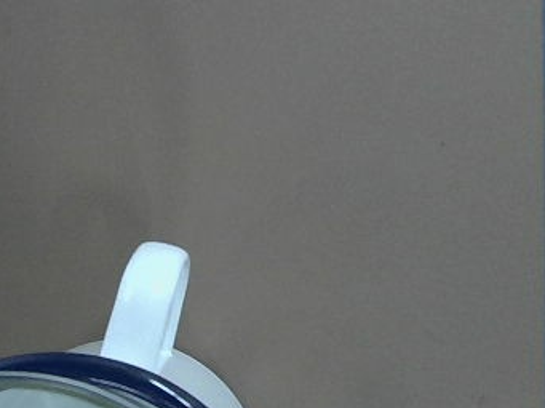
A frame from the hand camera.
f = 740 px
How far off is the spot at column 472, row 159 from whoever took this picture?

roughly 27.6 cm

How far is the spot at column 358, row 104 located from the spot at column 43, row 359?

roughly 15.1 cm

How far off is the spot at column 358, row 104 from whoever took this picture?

roughly 27.6 cm

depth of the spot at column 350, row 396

roughly 26.9 cm

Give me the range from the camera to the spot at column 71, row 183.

roughly 27.0 cm

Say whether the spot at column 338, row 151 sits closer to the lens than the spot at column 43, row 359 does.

nope

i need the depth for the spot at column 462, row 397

roughly 27.0 cm

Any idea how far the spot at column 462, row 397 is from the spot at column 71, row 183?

roughly 16.2 cm

